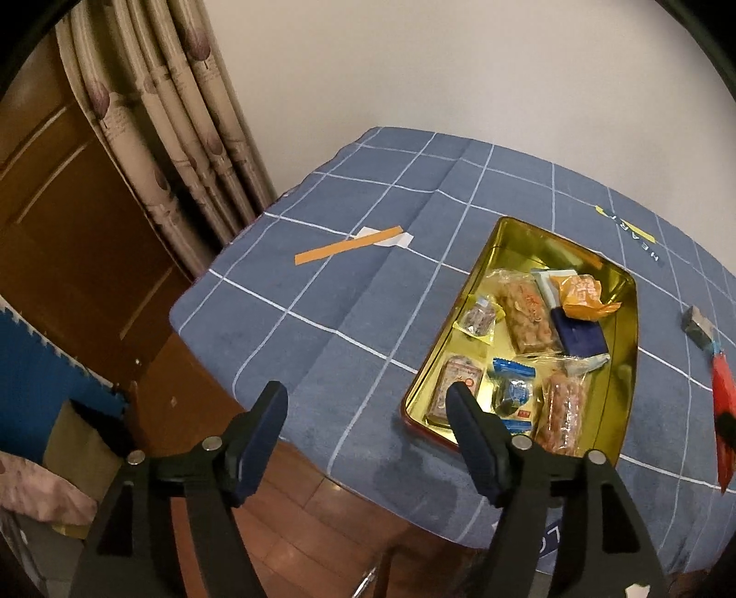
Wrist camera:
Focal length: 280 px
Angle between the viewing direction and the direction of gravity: 36°
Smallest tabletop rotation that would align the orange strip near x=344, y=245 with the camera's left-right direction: 14°
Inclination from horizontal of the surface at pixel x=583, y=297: 12°
